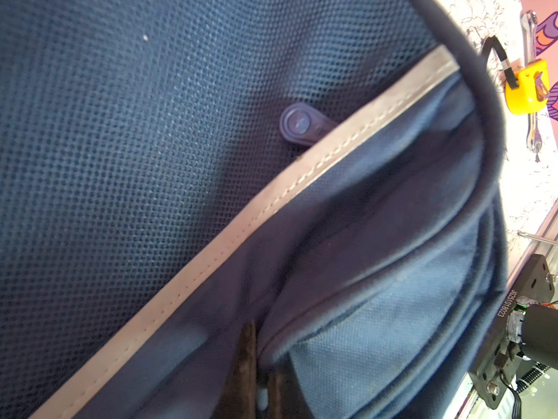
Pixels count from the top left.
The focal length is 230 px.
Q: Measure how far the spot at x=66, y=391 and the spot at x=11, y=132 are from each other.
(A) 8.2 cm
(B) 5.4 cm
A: (A) 8.2 cm
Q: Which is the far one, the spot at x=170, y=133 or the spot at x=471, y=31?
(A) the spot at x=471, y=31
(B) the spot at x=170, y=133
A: (A) the spot at x=471, y=31
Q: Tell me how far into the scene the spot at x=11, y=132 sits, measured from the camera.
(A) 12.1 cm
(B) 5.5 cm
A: (B) 5.5 cm
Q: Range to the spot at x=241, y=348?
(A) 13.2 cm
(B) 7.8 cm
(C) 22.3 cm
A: (B) 7.8 cm
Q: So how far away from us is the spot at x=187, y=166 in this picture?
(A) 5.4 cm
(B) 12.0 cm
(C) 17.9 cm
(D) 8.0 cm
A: (D) 8.0 cm
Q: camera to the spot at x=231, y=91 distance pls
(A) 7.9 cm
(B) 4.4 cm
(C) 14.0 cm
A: (A) 7.9 cm
